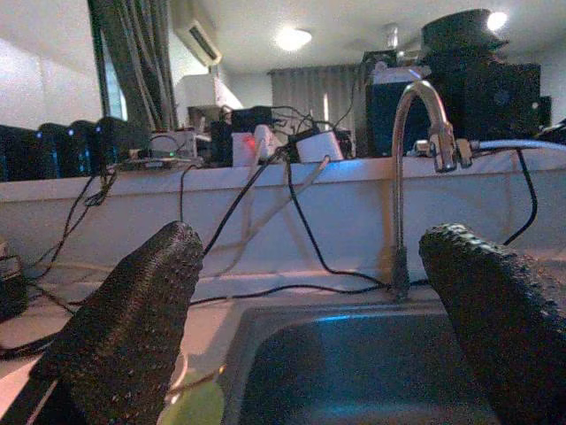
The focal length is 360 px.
<question>Between the point at <374, 315> and the point at <56, 234>, which is further from where the shot was taken?</question>
<answer>point at <56, 234></answer>
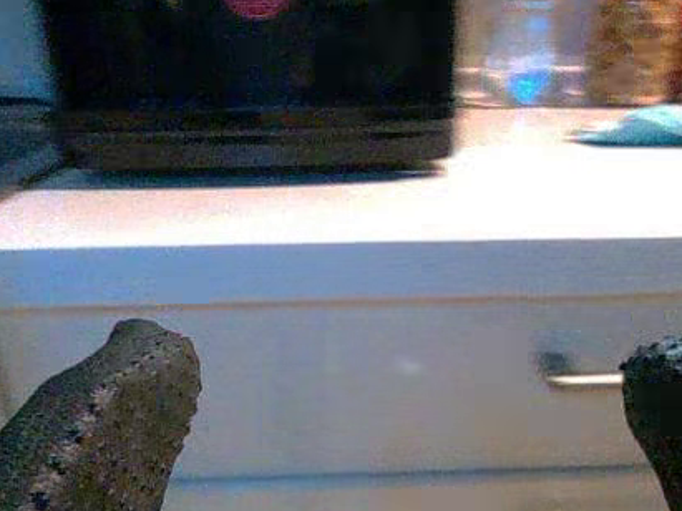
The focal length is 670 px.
<question>Between the point at <52, 488> and the point at <657, 274>, which is further from where the shot was taken?</question>
<answer>point at <657, 274></answer>
